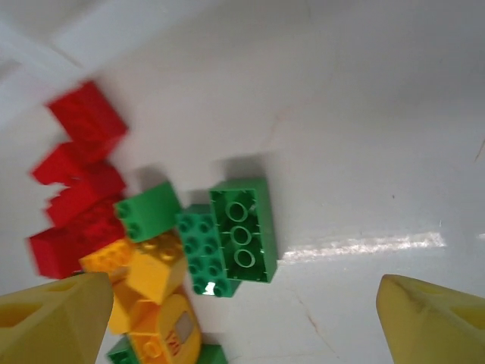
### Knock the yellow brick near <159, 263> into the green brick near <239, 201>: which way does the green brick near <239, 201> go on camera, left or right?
right

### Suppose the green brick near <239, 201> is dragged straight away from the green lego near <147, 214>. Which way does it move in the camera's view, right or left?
right

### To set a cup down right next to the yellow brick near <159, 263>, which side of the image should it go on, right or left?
left

